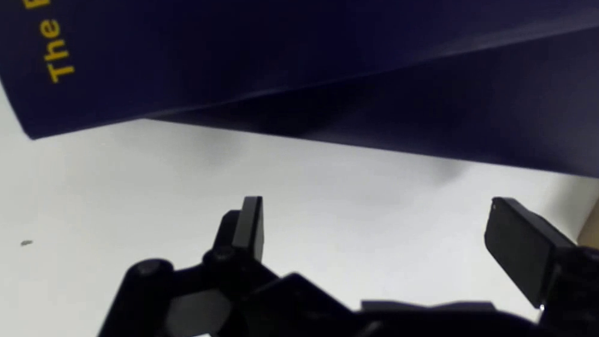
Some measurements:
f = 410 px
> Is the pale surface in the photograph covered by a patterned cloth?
No, it is not.
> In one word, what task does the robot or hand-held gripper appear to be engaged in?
Grasping
> At what distance from the camera does the white tabletop near x=364, y=227 appear (cm)?
Estimated at 19.0 cm.
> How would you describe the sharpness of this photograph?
The photograph is somewhat soft and blurry.
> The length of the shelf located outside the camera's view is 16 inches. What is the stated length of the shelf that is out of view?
The stated length of the shelf is 16 inches.
